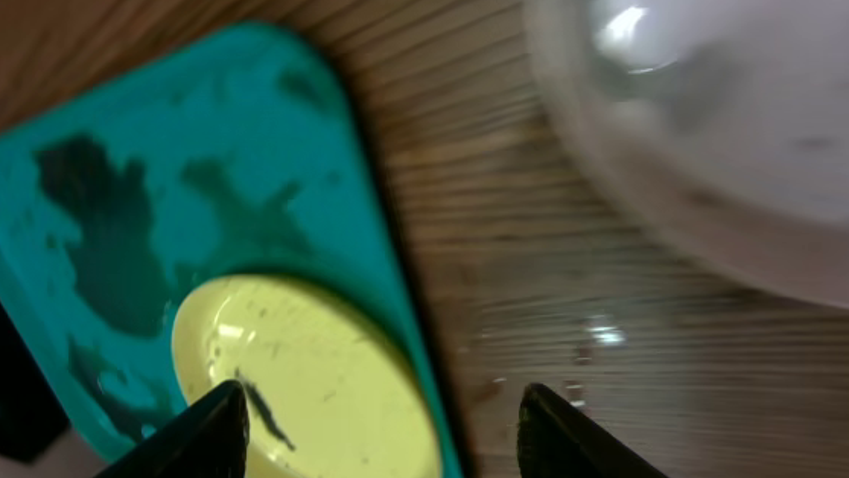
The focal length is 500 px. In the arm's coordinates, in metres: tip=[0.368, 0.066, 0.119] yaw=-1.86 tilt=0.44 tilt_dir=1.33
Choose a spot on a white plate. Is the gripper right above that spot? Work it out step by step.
White plate: at (799, 258)
Where the gripper would land: (519, 190)
Gap right in the picture ~ 0.092 m
Gap up in the picture ~ -0.004 m
Picture right, in the arm's axes = (cos(yaw), sin(yaw)) = (cos(-1.86), sin(-1.86)) = (-0.285, -0.958)
Picture up, in the arm's axes = (-sin(yaw), cos(yaw)) = (0.958, -0.285)
Move = gap right * picture right + gap up * picture up = 0.092 * (-0.285, -0.958) + (-0.004) * (0.958, -0.285) = (-0.030, -0.087) m
Target = tip + move = (0.368, 0.066) + (-0.030, -0.087) = (0.338, -0.021) m
Distance to move = sqrt((-0.030)**2 + (-0.087)**2) = 0.092 m
Lined up (within 0.02 m)? 0.092 >= 0.02, so no
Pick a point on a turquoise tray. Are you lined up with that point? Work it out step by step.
Turquoise tray: at (207, 145)
Where the gripper would land: (519, 190)
Gap right in the picture ~ -0.167 m
Gap up in the picture ~ -0.003 m
Picture right, in the arm's axes = (cos(yaw), sin(yaw)) = (cos(-1.86), sin(-1.86)) = (-0.285, -0.958)
Picture up, in the arm's axes = (-sin(yaw), cos(yaw)) = (0.958, -0.285)
Move = gap right * picture right + gap up * picture up = -0.167 * (-0.285, -0.958) + (-0.003) * (0.958, -0.285) = (0.045, 0.161) m
Target = tip + move = (0.368, 0.066) + (0.045, 0.161) = (0.413, 0.227) m
Distance to move = sqrt(0.045**2 + 0.161**2) = 0.167 m
Lined up (within 0.02 m)? 0.167 >= 0.02, so no
